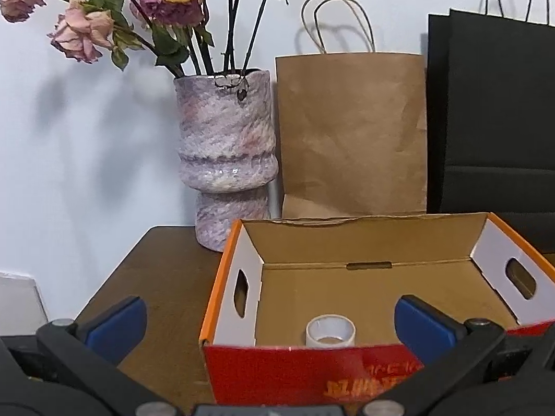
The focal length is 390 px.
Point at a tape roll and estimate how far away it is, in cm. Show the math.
Position in the image: (330, 330)
Edges: (305, 331), (355, 331)
Size in pixels = 355 - 305 = 50 px
True size ≈ 4.6 cm
Depth = focal length × true size / size in pixels = 390 × 4.6 / 50 = 35.9 cm
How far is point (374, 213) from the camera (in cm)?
51.9
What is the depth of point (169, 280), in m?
0.469
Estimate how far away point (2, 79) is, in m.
0.589
